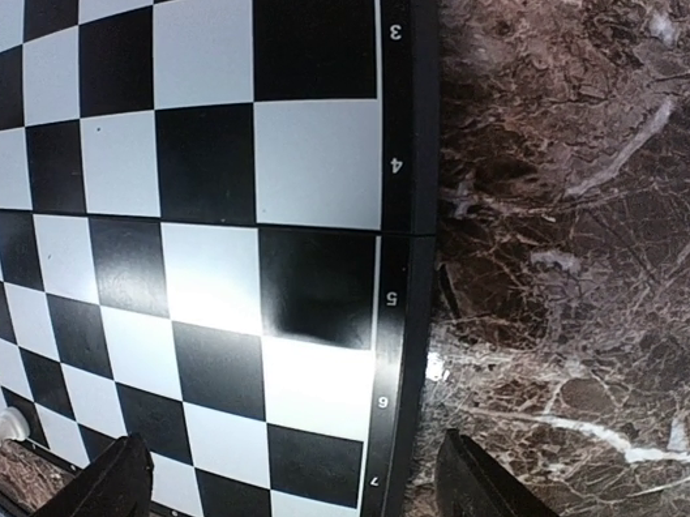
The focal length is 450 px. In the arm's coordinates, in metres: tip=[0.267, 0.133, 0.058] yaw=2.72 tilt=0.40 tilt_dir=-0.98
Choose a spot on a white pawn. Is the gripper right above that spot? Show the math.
White pawn: pixel (12, 427)
Where the gripper would land: (331, 392)
Offset right in the image ≈ -0.164 m
Offset up in the image ≈ -0.067 m
Image right, in the arm's axes = (cos(yaw), sin(yaw)) = (cos(2.72), sin(2.72)) = (-0.912, 0.409)
Image up, in the arm's axes = (-sin(yaw), cos(yaw)) = (-0.409, -0.912)
Move = offset right × image right + offset up × image up = -0.164 × (-0.912, 0.409) + (-0.067) × (-0.409, -0.912) = (0.177, -0.006) m
New position = tip + move = (0.267, 0.133) + (0.177, -0.006) = (0.444, 0.127) m
Distance to move = √(0.177² + (-0.006)²) = 0.177 m
Lined up (within 0.02 m)? 0.177 ≥ 0.02, so no
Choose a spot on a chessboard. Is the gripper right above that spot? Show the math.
Chessboard: pixel (171, 120)
Where the gripper would land: (331, 392)
Offset right in the image ≈ -0.048 m
Offset up in the image ≈ 0.076 m
Image right, in the arm's axes = (cos(yaw), sin(yaw)) = (cos(2.72), sin(2.72)) = (-0.912, 0.409)
Image up, in the arm's axes = (-sin(yaw), cos(yaw)) = (-0.409, -0.912)
Move = offset right × image right + offset up × image up = -0.048 × (-0.912, 0.409) + 0.076 × (-0.409, -0.912) = (0.013, -0.089) m
New position = tip + move = (0.267, 0.133) + (0.013, -0.089) = (0.280, 0.044) m
Distance to move = √(0.013² + (-0.089)²) = 0.090 m
Lined up (within 0.02 m)? 0.090 ≥ 0.02, so no
